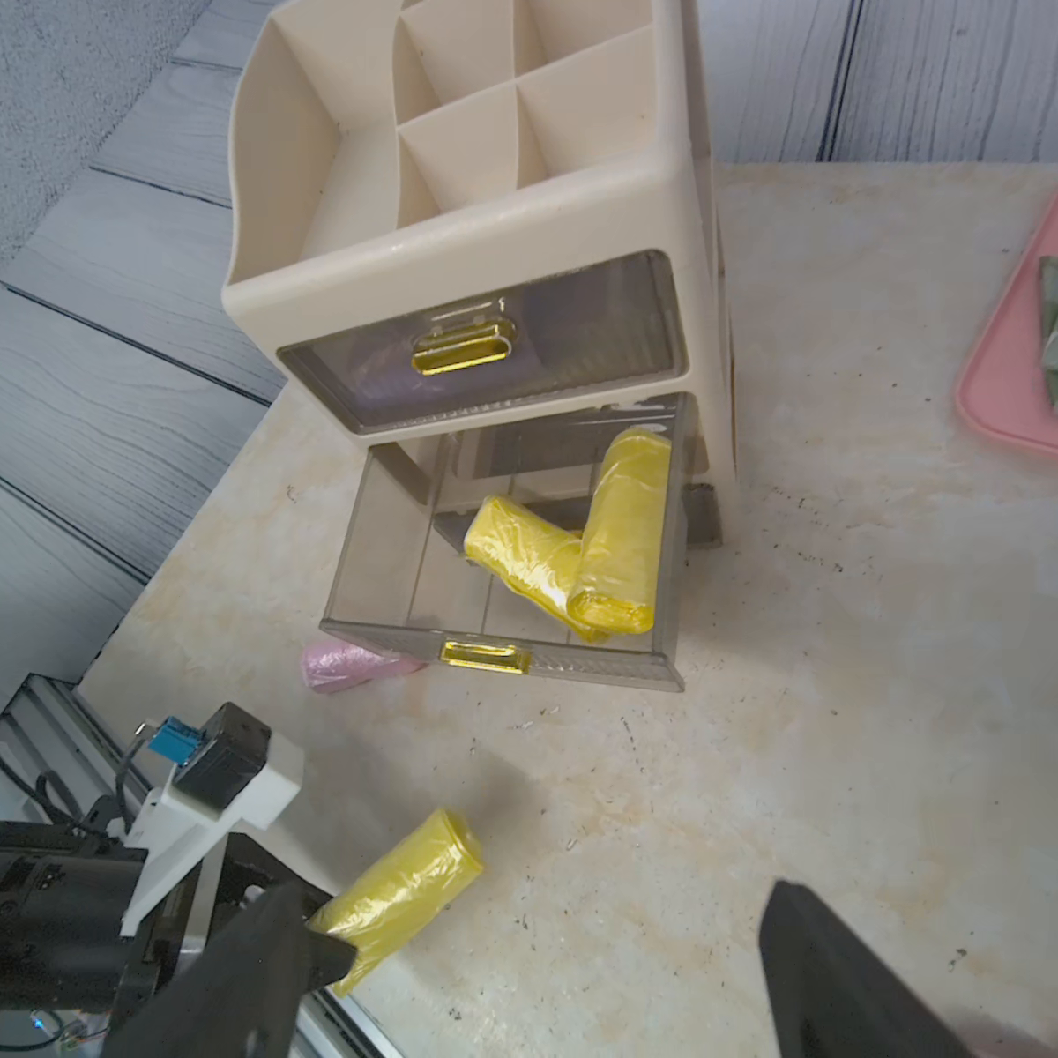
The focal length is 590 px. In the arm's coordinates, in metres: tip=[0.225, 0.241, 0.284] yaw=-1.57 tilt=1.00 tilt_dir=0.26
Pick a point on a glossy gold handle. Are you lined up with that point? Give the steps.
Glossy gold handle: at (465, 346)
Spot straight below the gripper: (732, 899)
Offset right in the picture ≈ -0.066 m
Offset up in the picture ≈ 0.203 m
Picture right, in the arm's axes = (cos(yaw), sin(yaw)) = (cos(-1.57), sin(-1.57)) = (0.001, -1.000)
Picture up, in the arm's axes = (-sin(yaw), cos(yaw)) = (1.000, 0.001)
Move = offset right × picture right + offset up × picture up = -0.066 × (0.001, -1.000) + 0.203 × (1.000, 0.001) = (0.203, 0.066) m
New position = tip + move = (0.225, 0.241) + (0.203, 0.066) = (0.428, 0.307) m
Distance to move = √(0.203² + 0.066²) = 0.213 m
Lined up (within 0.02 m)? 0.213 ≥ 0.02, so no
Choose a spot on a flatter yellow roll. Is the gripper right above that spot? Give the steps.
Flatter yellow roll: at (612, 604)
Spot straight below the gripper: (732, 899)
Offset right in the picture ≈ -0.025 m
Offset up in the picture ≈ 0.112 m
Picture right, in the arm's axes = (cos(yaw), sin(yaw)) = (cos(-1.57), sin(-1.57)) = (0.001, -1.000)
Picture up, in the arm's axes = (-sin(yaw), cos(yaw)) = (1.000, 0.001)
Move = offset right × picture right + offset up × picture up = -0.025 × (0.001, -1.000) + 0.112 × (1.000, 0.001) = (0.112, 0.025) m
New position = tip + move = (0.225, 0.241) + (0.112, 0.025) = (0.337, 0.266) m
Distance to move = √(0.112² + 0.025²) = 0.115 m
Lined up (within 0.02 m)? 0.115 ≥ 0.02, so no
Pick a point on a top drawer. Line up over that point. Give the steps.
Top drawer: at (577, 332)
Spot straight below the gripper: (732, 899)
Offset right in the picture ≈ -0.017 m
Offset up in the picture ≈ 0.205 m
Picture right, in the arm's axes = (cos(yaw), sin(yaw)) = (cos(-1.57), sin(-1.57)) = (0.001, -1.000)
Picture up, in the arm's axes = (-sin(yaw), cos(yaw)) = (1.000, 0.001)
Move = offset right × picture right + offset up × picture up = -0.017 × (0.001, -1.000) + 0.205 × (1.000, 0.001) = (0.205, 0.017) m
New position = tip + move = (0.225, 0.241) + (0.205, 0.017) = (0.430, 0.258) m
Distance to move = √(0.205² + 0.017²) = 0.206 m
Lined up before the move (within 0.02 m)? 0.206 ≥ 0.02, so no
